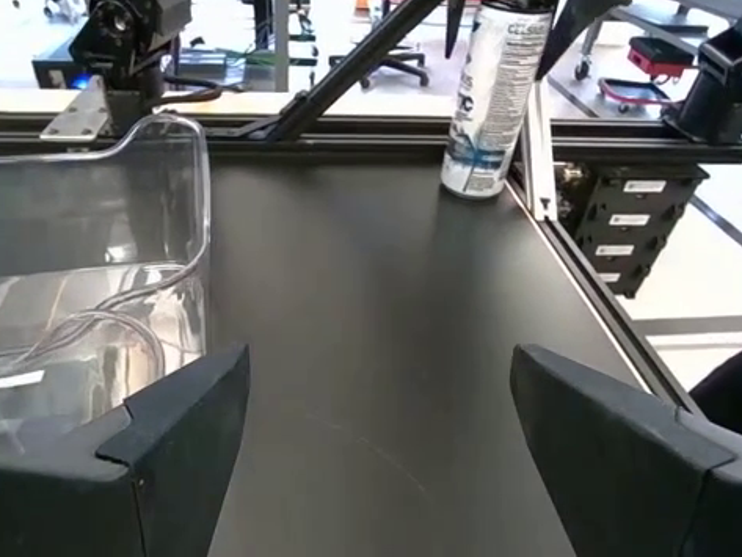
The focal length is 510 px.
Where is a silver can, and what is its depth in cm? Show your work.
Position in the image: (510, 30)
Edges: (461, 86), (524, 105)
Size in the image = √((524 − 461)² + (105 − 86)²) = 66 px
Physical size ≈ 5.3 cm
Depth = focal length × physical size / size in the image = 510 × 5.3 / 66 = 41.0 cm
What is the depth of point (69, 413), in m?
0.260
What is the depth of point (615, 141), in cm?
53.7
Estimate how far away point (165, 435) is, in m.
0.066
